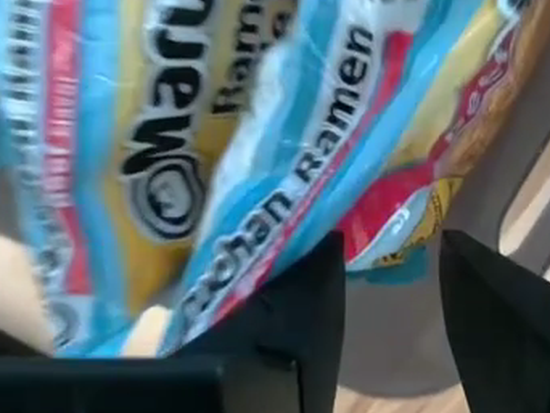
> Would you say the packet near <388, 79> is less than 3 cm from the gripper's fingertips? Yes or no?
No.
